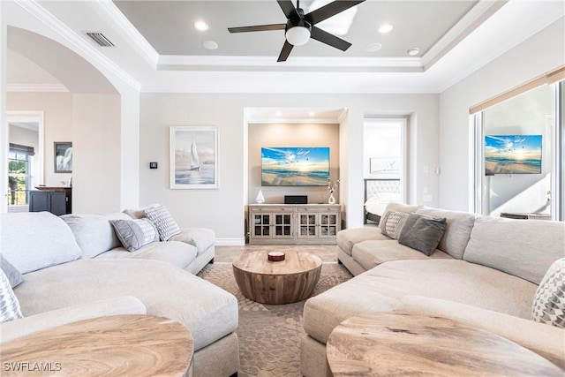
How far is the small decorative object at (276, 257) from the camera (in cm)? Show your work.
Endpoints: (267, 256), (285, 256)
True size ~ 17.2 cm
Size in the image = 285 - 267 = 18 px
Focal length ~ 250 px
Depth = focal length * true size / size in the image = 250 * 17.2 / 18 = 238.9 cm
